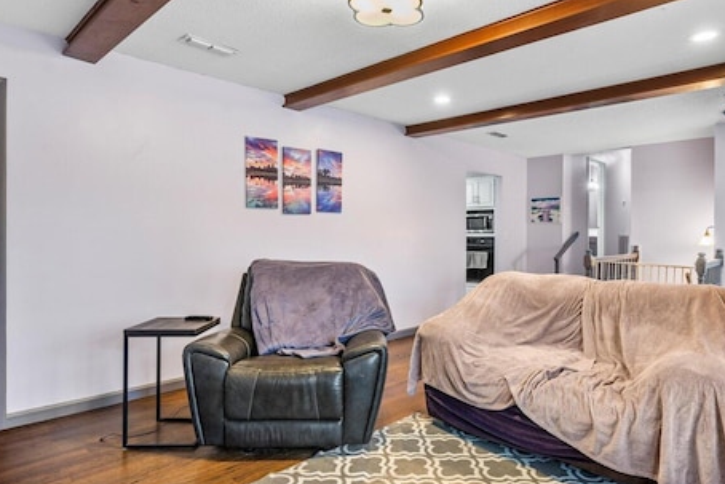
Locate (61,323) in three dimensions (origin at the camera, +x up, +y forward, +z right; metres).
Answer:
(-0.51, 3.33, -1.88)

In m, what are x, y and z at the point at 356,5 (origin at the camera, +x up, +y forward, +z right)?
(1.09, 2.29, -0.02)

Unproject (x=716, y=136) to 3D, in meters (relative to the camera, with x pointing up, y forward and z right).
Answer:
(1.10, 4.81, 3.70)

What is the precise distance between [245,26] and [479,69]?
1.62 metres

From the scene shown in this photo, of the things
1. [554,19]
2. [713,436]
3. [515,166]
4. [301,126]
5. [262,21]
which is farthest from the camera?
[515,166]

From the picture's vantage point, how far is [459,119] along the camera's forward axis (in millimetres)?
4962

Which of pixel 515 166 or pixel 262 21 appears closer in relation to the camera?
pixel 262 21

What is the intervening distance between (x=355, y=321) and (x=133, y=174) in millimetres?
1852

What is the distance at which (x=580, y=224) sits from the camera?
7.30 meters

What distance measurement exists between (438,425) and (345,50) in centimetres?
245

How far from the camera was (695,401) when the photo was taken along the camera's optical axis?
1831mm

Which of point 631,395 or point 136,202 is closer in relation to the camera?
point 631,395

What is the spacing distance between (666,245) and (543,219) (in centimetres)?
170

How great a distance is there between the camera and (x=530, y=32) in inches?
99.9

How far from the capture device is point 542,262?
724 cm

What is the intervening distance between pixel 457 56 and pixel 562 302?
64.9 inches

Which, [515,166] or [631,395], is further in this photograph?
[515,166]

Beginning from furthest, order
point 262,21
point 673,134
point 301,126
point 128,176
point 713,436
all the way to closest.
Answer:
point 673,134
point 301,126
point 128,176
point 262,21
point 713,436

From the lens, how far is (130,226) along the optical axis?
3.58 metres

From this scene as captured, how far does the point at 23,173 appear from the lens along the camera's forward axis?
317 cm

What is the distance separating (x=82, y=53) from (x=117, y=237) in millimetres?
1170

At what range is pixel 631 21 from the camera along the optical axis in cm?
255

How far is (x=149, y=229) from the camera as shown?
3666 mm
